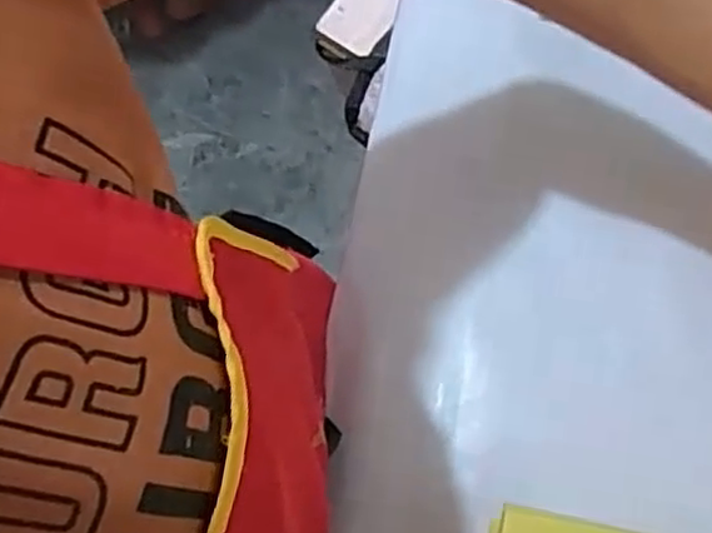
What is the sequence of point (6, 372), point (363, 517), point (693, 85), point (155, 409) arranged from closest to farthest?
point (6, 372)
point (155, 409)
point (693, 85)
point (363, 517)

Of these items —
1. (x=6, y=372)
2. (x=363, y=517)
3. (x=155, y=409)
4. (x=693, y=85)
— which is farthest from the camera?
(x=363, y=517)

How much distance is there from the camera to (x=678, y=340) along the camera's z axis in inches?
18.47

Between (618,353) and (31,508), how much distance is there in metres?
0.377

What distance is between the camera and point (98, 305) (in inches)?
7.73

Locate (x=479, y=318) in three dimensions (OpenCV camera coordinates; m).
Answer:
(0.079, 0.033, 0.496)

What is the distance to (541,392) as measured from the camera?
0.490 meters

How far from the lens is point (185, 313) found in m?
0.219

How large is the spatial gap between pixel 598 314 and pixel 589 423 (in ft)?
0.229

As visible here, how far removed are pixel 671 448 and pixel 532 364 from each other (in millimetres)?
102

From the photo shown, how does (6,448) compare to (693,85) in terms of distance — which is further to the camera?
(693,85)

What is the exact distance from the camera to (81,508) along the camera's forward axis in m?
0.192

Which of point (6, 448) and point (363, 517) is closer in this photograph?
point (6, 448)

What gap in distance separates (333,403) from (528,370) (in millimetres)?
125

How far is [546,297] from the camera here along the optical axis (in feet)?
1.602

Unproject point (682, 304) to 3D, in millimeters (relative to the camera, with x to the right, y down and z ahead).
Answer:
(202, 23, 466)

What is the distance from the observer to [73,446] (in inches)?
7.50

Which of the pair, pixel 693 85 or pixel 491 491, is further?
pixel 491 491

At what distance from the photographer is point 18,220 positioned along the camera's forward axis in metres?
0.189

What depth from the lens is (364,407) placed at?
1.614 feet

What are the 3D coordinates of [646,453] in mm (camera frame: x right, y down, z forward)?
(182, 118, 470)

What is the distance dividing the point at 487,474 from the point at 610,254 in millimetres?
158

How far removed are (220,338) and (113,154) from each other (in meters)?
0.055
